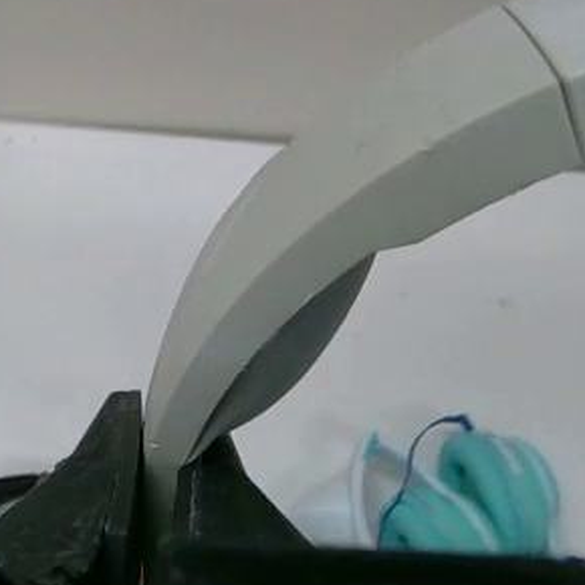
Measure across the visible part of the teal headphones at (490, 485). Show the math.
Physical span ≈ 9.6 cm
Opposite edges: (402, 482), (555, 488)
Span in pixels = √((555 - 402)² + (488 - 482)²) = 153 px
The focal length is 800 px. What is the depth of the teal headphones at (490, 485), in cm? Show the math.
Distance from the camera = focal length × physical span / span in pixels = 800 × 9.6 / 153 = 50.2 cm
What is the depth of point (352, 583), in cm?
3.3
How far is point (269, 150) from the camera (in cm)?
71.6
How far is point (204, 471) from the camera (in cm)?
10.6
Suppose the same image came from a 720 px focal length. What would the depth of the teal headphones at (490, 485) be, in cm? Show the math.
Distance from the camera = focal length × physical span / span in pixels = 720 × 9.6 / 153 = 45.2 cm
